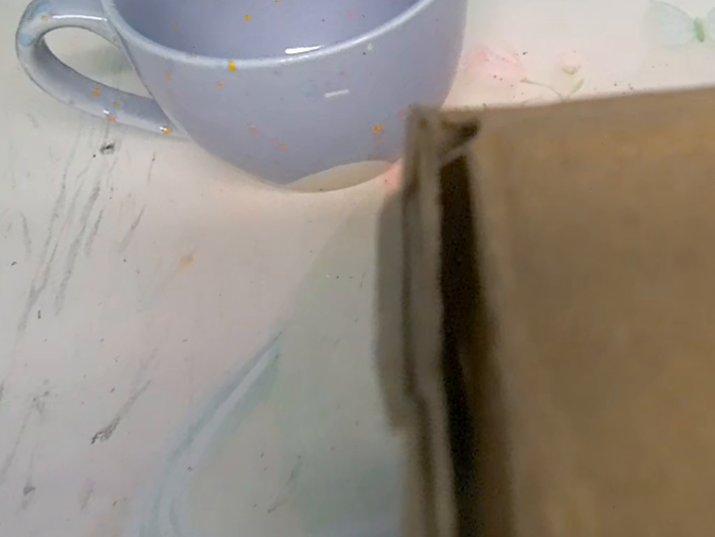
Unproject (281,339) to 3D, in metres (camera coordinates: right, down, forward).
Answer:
(-0.022, 0.020, 0.243)

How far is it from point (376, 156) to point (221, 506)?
4.27 inches

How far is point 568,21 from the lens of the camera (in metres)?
0.307

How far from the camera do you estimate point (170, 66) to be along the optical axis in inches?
8.27

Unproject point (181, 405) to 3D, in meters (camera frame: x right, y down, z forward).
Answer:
(-0.051, 0.038, 0.237)

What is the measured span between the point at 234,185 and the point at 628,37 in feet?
0.583

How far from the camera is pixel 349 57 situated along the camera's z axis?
7.86 inches

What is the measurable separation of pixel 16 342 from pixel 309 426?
0.355 feet

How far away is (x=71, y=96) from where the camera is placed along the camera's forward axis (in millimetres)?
264

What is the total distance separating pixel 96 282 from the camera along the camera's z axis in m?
0.273

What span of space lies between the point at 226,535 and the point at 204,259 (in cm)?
9.2

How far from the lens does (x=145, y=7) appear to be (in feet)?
0.834

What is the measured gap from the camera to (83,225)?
0.289 m

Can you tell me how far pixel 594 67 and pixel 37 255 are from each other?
0.744 feet

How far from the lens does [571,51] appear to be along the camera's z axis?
0.296 metres

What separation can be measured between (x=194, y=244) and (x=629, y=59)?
7.46 inches

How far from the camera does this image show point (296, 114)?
214 millimetres

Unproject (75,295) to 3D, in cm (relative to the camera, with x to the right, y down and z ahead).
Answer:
(-9.4, 0.7, 27.1)
